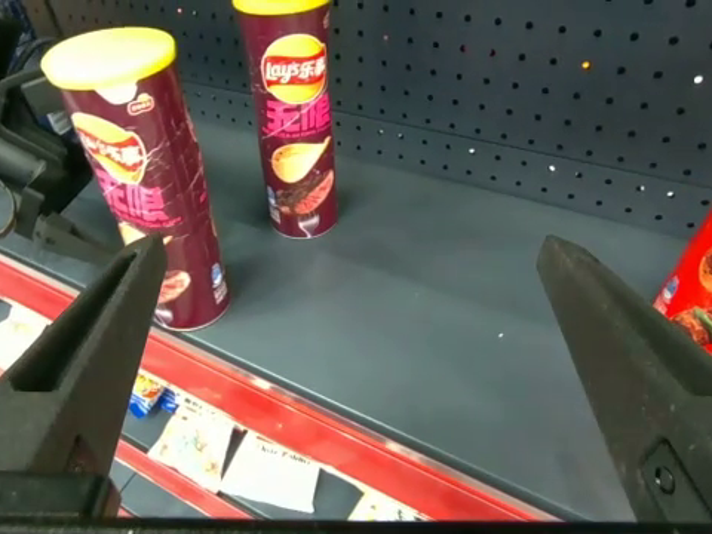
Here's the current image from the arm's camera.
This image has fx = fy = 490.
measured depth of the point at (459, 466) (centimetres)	30.5
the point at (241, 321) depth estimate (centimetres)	38.1
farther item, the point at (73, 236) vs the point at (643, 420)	point at (73, 236)
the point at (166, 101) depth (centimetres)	24.7
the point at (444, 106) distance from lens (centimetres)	47.8
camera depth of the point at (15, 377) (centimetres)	7.5
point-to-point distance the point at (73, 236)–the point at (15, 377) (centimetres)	31.3
